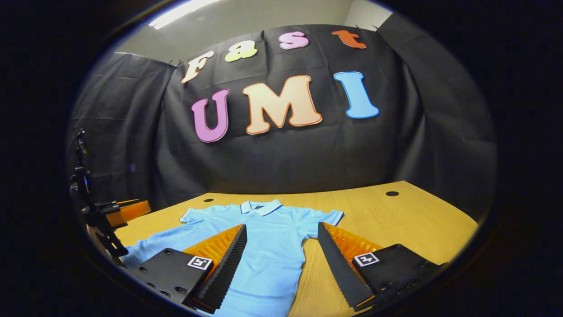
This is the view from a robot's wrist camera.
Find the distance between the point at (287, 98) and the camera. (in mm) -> About 641 millimetres
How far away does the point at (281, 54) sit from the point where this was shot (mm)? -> About 631 millimetres
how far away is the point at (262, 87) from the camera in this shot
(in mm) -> About 660 millimetres
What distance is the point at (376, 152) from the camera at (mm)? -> About 571 millimetres
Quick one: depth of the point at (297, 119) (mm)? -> About 640 millimetres
